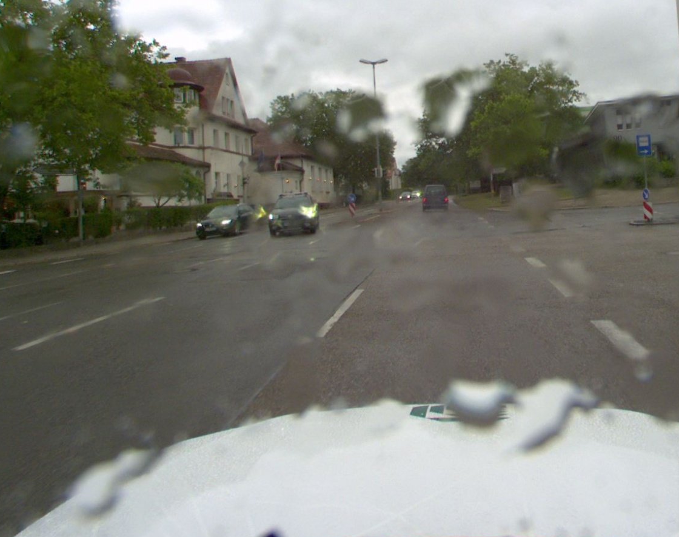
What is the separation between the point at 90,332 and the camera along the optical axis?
26.2 feet

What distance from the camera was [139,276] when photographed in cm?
1435

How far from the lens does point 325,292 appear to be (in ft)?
31.7

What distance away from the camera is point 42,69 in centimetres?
2214

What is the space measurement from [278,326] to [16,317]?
4.37 m

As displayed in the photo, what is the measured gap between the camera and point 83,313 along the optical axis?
9.44 meters

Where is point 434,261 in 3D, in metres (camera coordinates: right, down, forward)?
(2.10, -0.14, 12.64)

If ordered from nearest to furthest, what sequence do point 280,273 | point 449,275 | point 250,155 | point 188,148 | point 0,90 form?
point 449,275, point 280,273, point 0,90, point 188,148, point 250,155

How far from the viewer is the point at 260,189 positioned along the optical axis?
57595mm

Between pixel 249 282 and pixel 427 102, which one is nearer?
pixel 249 282

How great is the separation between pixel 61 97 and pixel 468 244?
48.2 feet

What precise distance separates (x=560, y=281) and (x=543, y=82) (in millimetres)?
70991

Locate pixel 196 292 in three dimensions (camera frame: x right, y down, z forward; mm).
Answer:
(-2269, 343, 10621)

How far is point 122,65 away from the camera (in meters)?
25.6

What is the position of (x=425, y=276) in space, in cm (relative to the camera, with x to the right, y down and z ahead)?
(159, 15, 1054)

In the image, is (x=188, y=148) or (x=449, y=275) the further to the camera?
(x=188, y=148)

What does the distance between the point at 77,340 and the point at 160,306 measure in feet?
6.65

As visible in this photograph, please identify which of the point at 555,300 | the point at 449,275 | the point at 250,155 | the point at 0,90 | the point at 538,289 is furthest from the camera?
the point at 250,155

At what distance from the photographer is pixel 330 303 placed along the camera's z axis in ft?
28.4

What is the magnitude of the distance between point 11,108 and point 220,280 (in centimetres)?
1359

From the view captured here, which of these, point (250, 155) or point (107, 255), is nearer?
point (107, 255)

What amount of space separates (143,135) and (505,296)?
893 inches

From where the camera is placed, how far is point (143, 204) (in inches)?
1621
